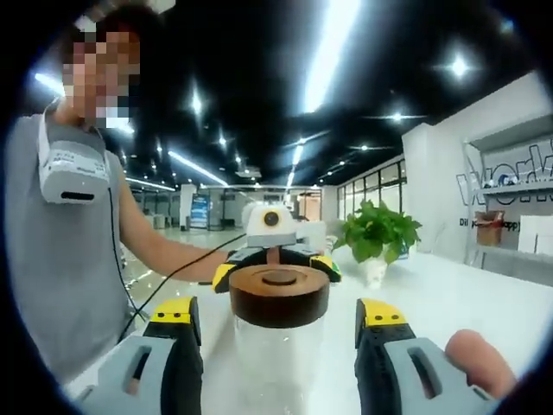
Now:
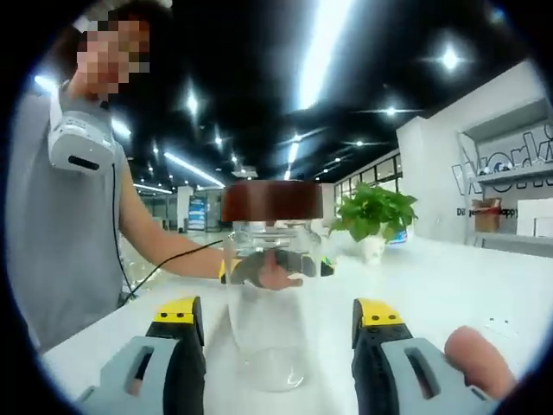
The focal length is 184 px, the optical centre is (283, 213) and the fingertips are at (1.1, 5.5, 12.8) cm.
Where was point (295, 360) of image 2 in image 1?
[296, 373]
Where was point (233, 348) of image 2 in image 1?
[235, 363]
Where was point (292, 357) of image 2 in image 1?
[293, 370]
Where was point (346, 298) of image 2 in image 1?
[348, 315]
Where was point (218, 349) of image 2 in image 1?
[219, 363]
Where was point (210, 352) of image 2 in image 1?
[211, 363]
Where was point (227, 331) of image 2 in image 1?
[229, 344]
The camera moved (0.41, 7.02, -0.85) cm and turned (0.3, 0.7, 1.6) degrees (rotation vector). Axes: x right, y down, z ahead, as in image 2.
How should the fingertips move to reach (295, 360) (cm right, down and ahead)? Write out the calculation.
In image 1: (296, 373)
Lens distortion: too large to triangulate
Depth by eye ~ 15.2 cm
Right of the camera ~ 1.3 cm
Down from the camera ~ 16.0 cm
Offset = (right, down, depth) - fingertips = (1.3, 16.0, 15.2) - (1.1, 5.5, 12.8) = (0.2, 10.5, 2.4) cm
Is that point where the fingertips would close? no
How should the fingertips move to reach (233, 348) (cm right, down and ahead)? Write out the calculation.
In image 1: (235, 363)
Lens distortion: too large to triangulate
Depth by eye ~ 16.9 cm
Right of the camera ~ -5.9 cm
Down from the camera ~ 16.1 cm
Offset = (right, down, depth) - fingertips = (-5.9, 16.1, 16.9) - (1.1, 5.5, 12.8) = (-7.0, 10.6, 4.1) cm
Is that point where the fingertips would close? no
